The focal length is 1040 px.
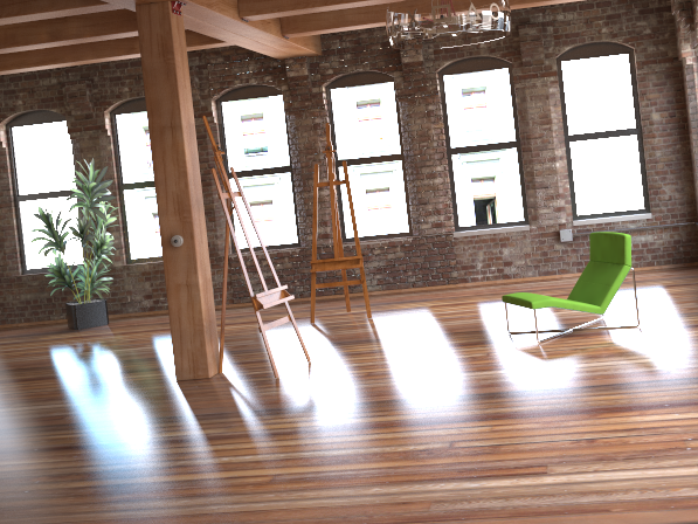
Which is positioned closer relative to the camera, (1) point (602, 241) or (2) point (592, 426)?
(2) point (592, 426)

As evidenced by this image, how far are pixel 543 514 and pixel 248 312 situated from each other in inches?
341

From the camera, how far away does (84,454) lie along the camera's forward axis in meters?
6.52

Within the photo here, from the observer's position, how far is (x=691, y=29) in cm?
1029

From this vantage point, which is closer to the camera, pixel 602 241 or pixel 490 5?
pixel 490 5

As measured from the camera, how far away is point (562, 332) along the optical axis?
342 inches

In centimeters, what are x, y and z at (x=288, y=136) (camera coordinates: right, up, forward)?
(-78, 163, 1339)

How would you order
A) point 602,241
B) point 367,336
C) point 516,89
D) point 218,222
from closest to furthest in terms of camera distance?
point 602,241
point 367,336
point 516,89
point 218,222

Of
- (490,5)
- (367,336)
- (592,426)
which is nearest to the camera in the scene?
(592,426)

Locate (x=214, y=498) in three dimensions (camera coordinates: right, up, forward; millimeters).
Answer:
(-654, -1156, 5249)

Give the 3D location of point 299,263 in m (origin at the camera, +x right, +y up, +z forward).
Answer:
(-0.62, -0.02, 13.38)

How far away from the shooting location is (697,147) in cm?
1176

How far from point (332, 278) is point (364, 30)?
3.17 metres

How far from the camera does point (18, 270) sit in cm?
1428

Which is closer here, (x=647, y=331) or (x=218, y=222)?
(x=647, y=331)

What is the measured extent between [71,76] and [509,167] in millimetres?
5849

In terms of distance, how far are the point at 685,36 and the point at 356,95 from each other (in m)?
4.15

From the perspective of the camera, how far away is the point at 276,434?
21.1 feet

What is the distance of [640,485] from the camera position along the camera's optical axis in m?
4.62

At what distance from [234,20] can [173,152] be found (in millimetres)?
1836

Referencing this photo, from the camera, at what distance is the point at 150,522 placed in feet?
16.4

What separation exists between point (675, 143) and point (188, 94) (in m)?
6.39

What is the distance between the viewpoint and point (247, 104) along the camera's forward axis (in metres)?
13.5
